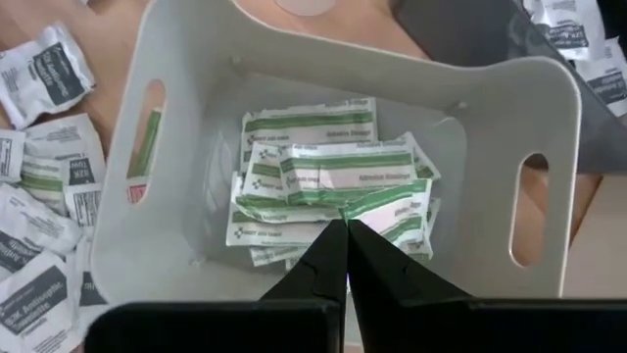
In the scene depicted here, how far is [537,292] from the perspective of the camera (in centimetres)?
13.6

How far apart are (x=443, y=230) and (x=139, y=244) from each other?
0.584 feet

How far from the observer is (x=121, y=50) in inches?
7.91

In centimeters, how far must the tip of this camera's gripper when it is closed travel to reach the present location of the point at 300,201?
7.1

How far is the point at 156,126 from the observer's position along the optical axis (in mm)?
198

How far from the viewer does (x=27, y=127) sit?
19.0cm

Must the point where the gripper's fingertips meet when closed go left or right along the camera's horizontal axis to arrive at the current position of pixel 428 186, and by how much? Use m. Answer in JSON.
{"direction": "right", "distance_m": 0.053}

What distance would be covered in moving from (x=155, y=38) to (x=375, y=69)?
107mm

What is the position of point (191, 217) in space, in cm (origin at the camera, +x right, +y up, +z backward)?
(-7.9, -2.5, -19.6)

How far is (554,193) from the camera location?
5.54 inches

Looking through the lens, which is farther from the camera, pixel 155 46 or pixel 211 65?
pixel 211 65

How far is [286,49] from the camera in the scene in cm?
16.5

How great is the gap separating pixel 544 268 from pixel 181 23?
19.1 centimetres

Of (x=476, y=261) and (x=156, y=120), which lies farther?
(x=156, y=120)

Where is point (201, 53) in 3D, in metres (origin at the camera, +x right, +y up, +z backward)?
(-0.060, 0.063, -0.162)

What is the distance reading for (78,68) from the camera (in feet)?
0.642

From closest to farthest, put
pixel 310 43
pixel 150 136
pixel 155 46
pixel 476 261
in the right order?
1. pixel 155 46
2. pixel 310 43
3. pixel 476 261
4. pixel 150 136

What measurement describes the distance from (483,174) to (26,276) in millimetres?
276

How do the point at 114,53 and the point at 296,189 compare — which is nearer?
the point at 296,189

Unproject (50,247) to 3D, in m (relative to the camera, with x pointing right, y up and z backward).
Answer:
(-0.160, -0.042, -0.186)

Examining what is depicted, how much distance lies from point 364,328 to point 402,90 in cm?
14.8

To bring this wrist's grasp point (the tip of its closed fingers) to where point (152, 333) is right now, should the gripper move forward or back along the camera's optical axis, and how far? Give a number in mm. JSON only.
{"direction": "back", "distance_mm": 74}

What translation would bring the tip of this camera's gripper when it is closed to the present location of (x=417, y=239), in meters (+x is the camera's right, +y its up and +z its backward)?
(0.046, -0.017, -0.069)

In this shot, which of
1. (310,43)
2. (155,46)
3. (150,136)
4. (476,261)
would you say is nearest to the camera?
(155,46)

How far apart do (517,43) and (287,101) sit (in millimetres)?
156

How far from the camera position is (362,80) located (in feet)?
0.609

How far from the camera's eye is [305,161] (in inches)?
7.07
